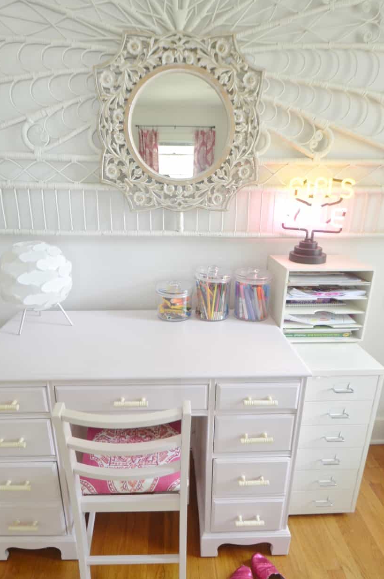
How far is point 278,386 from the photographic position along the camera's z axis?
131 centimetres

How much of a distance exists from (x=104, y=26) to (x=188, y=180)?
67cm

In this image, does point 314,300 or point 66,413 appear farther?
point 314,300

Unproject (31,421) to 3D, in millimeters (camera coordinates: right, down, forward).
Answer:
(-564, 464, 1290)

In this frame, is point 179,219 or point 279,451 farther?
point 179,219

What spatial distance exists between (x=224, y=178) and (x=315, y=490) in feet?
4.68

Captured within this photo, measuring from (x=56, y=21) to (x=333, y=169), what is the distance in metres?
1.30

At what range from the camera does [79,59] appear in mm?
1532

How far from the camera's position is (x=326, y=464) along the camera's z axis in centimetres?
161

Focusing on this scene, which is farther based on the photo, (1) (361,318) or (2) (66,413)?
(1) (361,318)

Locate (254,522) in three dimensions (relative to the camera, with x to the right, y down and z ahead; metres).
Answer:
(0.24, 0.91, 1.46)

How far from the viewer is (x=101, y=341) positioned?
1.47m

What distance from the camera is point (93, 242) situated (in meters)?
1.76

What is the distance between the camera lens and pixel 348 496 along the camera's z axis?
1675 mm

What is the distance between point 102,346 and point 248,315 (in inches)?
26.0

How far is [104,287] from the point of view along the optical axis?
182cm

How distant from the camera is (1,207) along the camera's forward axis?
1666 millimetres

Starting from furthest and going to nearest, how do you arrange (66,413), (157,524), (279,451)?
(157,524)
(279,451)
(66,413)

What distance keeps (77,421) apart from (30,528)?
0.75 meters

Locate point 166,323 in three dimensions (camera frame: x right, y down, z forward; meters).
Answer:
(-0.11, 0.15, 1.65)

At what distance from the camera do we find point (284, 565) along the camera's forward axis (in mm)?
1492

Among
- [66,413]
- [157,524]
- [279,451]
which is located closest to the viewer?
[66,413]

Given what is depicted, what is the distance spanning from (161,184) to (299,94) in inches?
27.2
